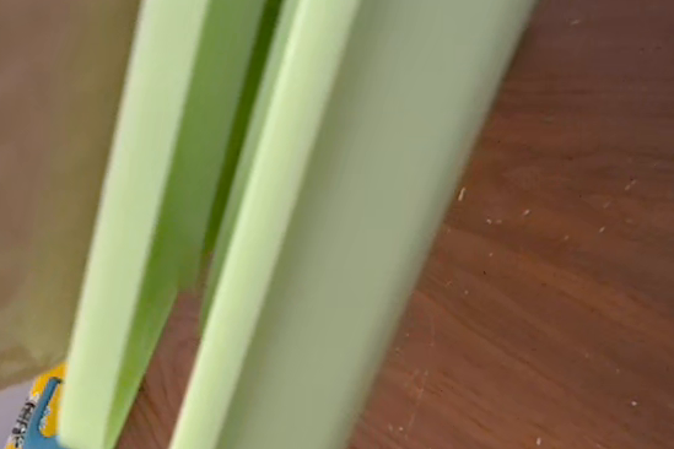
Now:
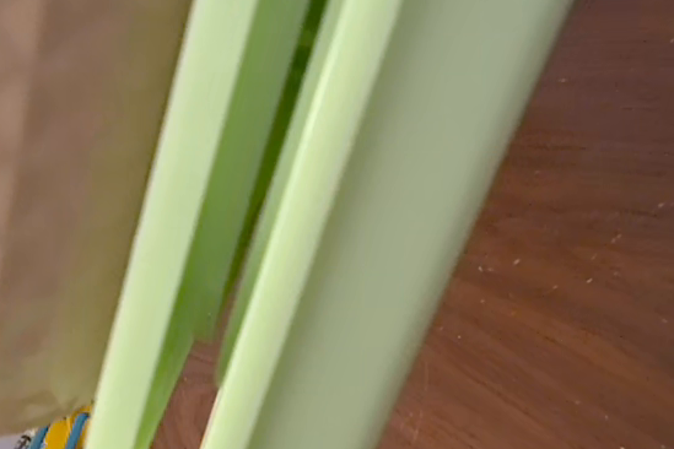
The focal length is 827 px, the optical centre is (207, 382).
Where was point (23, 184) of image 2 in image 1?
moved
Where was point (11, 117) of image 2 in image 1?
moved
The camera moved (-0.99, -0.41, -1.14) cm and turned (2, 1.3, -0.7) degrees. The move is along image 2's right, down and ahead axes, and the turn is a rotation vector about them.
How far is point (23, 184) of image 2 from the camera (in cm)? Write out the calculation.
Same point in image 1: it moved, so can't triangulate
Estimated depth: about 9.0 cm
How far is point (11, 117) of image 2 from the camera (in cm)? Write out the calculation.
Same point in image 1: it moved, so can't triangulate
Estimated depth: about 8.6 cm
